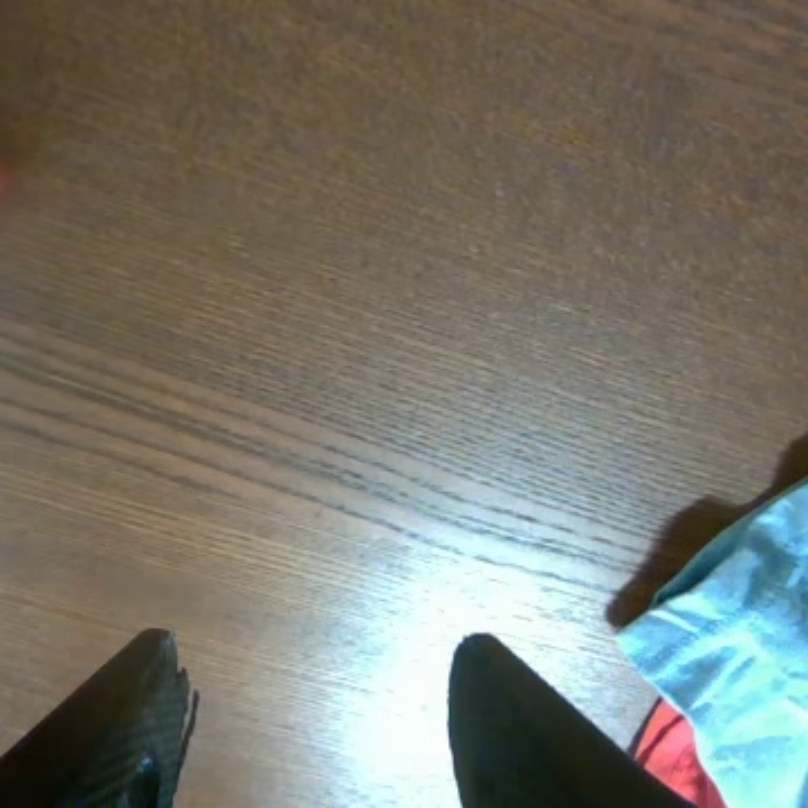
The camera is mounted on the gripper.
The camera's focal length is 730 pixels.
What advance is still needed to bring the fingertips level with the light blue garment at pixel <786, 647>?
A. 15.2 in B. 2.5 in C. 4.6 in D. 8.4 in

C. 4.6 in

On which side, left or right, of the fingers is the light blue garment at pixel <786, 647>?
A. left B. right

B. right

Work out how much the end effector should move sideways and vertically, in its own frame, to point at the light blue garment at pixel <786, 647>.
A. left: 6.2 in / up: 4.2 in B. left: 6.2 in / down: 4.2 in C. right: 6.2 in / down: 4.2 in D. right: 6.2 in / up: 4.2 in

C. right: 6.2 in / down: 4.2 in

